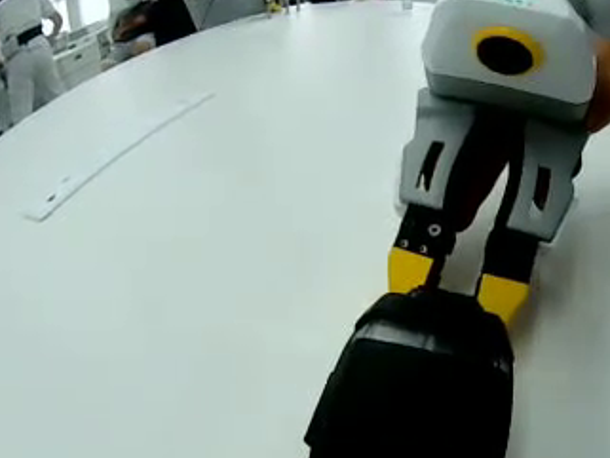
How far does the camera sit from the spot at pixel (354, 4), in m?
1.496 metres or so.
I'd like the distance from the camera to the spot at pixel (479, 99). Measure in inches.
Looks like 6.6 inches.
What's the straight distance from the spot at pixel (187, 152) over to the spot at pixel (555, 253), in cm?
Roughly 34.3 centimetres in a straight line.
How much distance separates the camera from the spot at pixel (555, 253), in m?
It's about 0.221 metres away.
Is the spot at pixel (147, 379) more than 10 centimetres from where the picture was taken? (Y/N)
Y
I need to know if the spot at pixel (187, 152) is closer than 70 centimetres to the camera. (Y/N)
Y
